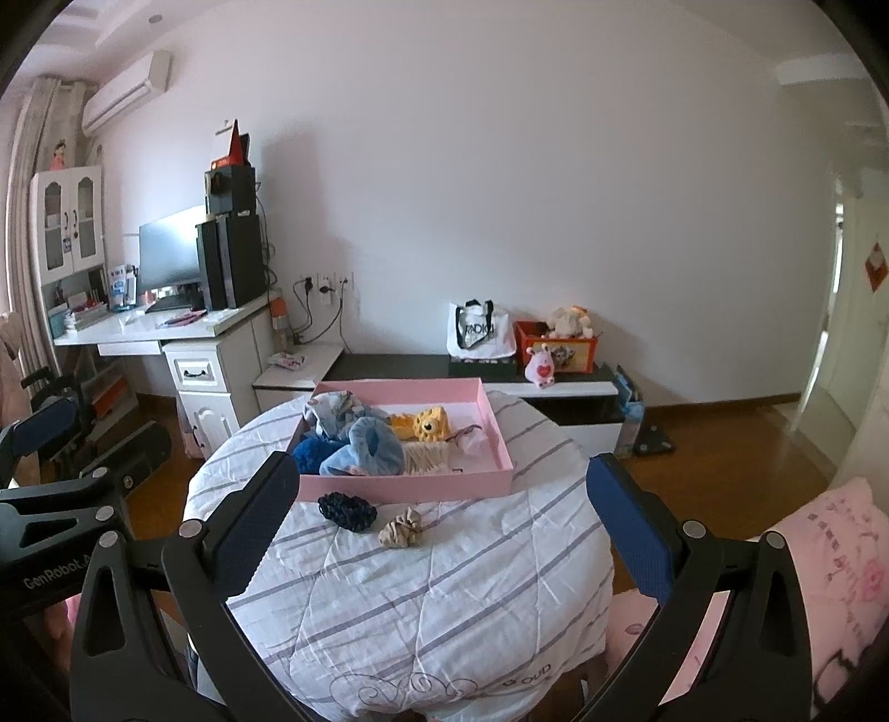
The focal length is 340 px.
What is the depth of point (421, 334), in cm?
157.1
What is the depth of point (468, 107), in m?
1.181
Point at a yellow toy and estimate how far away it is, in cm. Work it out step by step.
Pixel: (430, 425)
Opposite edges: (413, 428), (447, 422)
Size in the image = sqrt((447 - 413)^2 + (428 - 422)^2) = 35 px
True size ≈ 5.0 cm
Depth = focal length * true size / size in the image = 340 * 5.0 / 35 = 48.6 cm
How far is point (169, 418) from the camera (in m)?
1.661
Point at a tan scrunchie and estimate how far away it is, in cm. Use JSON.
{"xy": [403, 532], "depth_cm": 32.1}
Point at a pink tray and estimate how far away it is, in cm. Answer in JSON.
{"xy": [473, 485], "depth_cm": 38.6}
